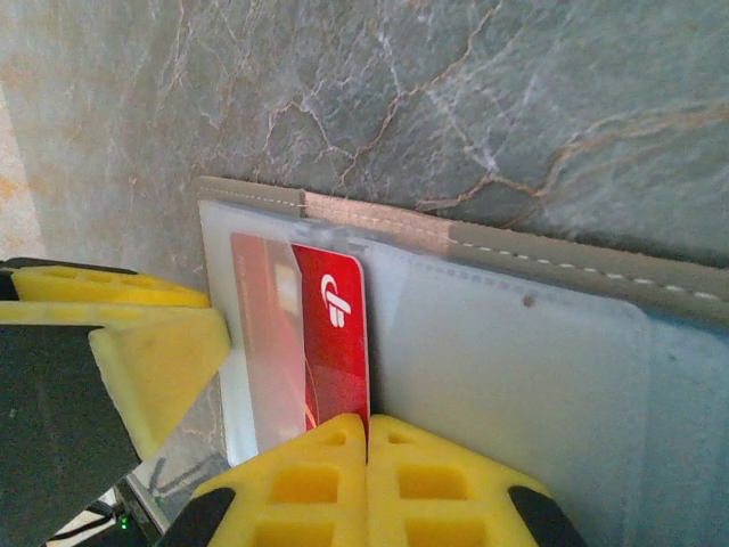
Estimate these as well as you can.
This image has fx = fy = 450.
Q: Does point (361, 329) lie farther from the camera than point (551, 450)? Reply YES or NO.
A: YES.
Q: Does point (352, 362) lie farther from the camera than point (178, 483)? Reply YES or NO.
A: NO.
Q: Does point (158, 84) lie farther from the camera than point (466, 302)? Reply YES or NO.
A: YES.
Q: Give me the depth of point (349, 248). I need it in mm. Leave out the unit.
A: 90
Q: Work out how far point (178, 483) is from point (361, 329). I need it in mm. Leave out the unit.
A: 263
